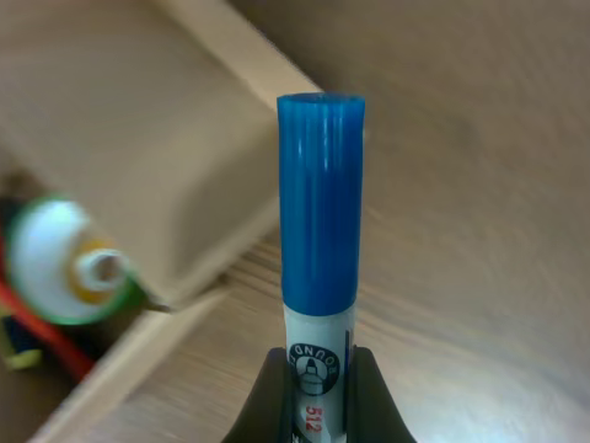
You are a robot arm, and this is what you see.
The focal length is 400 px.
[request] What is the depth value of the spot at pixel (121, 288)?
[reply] Estimated at 302 mm.
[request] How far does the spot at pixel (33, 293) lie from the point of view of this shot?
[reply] 286 mm, roughly.
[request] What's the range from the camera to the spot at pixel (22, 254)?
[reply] That's 285 mm.
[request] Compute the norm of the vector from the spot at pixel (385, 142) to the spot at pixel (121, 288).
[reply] They're about 222 mm apart.
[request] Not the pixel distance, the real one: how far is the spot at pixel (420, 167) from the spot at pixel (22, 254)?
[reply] It comes to 285 mm.
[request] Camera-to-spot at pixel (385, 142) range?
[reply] Around 290 mm.
